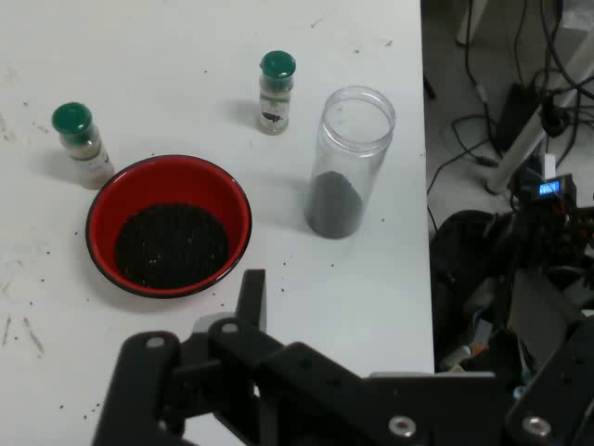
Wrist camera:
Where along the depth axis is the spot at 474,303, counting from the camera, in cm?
about 101.5cm
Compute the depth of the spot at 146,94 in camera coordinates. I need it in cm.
about 68.7cm
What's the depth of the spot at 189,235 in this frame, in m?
about 0.579m
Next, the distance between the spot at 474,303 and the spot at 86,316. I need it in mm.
about 701mm
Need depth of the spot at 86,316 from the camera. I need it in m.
about 0.553m
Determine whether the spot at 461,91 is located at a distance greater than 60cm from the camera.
yes
